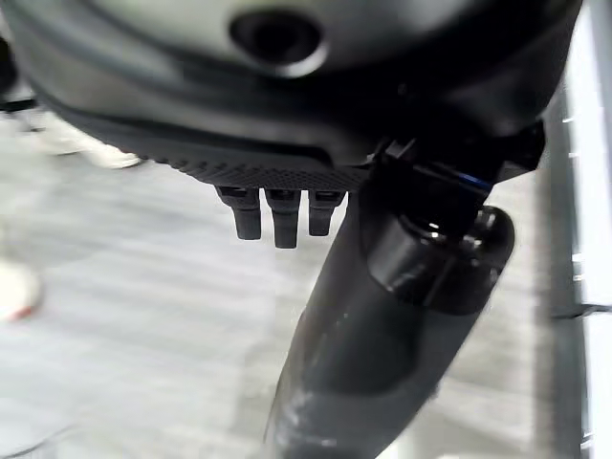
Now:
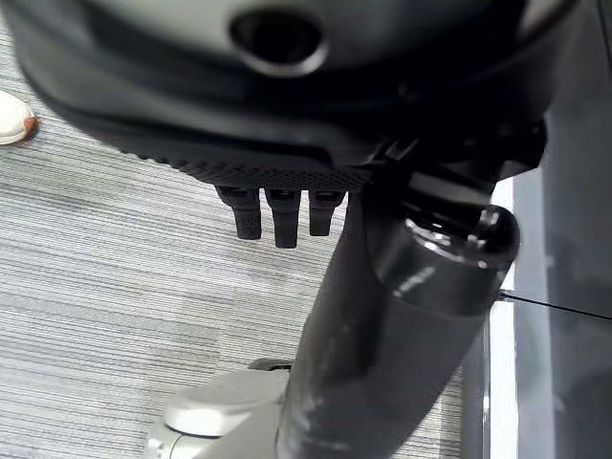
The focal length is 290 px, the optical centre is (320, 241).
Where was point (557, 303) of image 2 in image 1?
out of view
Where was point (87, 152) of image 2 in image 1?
hidden
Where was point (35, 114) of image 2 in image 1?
hidden
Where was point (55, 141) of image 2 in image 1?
hidden
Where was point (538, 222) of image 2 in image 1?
out of view
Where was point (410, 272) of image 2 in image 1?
on the gripper
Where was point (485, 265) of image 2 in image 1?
on the gripper
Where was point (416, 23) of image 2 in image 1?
on the gripper
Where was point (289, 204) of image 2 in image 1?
on the gripper
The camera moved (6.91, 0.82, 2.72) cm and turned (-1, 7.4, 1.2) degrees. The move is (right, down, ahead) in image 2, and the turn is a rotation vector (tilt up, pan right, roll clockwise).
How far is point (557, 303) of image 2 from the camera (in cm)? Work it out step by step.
Same point in image 1: out of view, so can't triangulate
Estimated depth ~ 46.3 cm
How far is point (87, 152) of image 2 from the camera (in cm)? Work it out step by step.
Same point in image 1: hidden, so can't triangulate
Estimated depth ~ 56.3 cm
